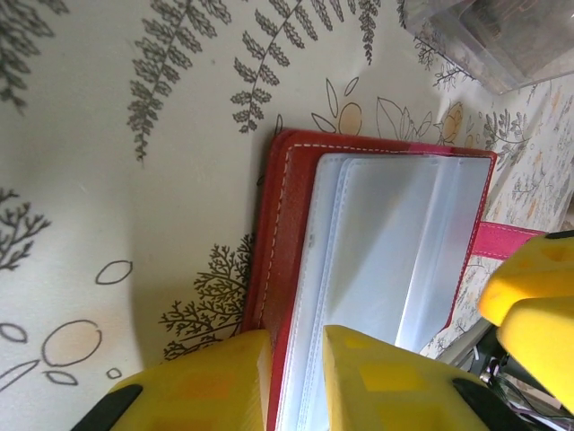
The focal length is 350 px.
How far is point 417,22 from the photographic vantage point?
0.105 meters

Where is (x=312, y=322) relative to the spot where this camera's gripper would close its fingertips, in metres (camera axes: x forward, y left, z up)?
(0.003, -0.004, 0.005)

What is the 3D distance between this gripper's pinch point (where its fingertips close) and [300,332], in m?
0.003

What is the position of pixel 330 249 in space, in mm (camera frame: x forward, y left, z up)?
(92, -11, -9)

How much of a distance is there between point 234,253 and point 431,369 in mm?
48

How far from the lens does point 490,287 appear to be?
116mm

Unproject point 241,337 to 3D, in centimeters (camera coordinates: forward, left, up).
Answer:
(8.4, 1.2, -2.9)

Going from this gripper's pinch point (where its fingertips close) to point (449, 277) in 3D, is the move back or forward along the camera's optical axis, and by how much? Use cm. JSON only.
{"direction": "forward", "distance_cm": 8.2}

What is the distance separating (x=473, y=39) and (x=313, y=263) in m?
0.097

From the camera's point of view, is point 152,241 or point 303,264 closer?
point 152,241

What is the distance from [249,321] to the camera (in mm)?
89

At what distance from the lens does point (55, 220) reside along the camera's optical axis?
0.053m

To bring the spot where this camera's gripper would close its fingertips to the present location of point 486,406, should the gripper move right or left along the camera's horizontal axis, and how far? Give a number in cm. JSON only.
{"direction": "right", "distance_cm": 2.9}

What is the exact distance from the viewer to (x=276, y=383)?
9.4 cm

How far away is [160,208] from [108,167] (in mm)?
12

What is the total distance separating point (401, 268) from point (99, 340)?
10.1 cm

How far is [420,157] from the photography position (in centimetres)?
11.7

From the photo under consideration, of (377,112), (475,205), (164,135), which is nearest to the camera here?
(164,135)

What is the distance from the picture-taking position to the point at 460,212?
15.9cm

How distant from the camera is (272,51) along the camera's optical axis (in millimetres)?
72

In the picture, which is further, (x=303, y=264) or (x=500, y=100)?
(x=500, y=100)

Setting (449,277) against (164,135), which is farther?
(449,277)

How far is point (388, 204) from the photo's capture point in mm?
109

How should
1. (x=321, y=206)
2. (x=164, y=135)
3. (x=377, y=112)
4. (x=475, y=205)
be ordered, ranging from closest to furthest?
(x=164, y=135) → (x=321, y=206) → (x=377, y=112) → (x=475, y=205)

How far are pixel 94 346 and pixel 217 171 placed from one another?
0.131 feet

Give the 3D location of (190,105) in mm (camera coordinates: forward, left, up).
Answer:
(63, 18, 20)
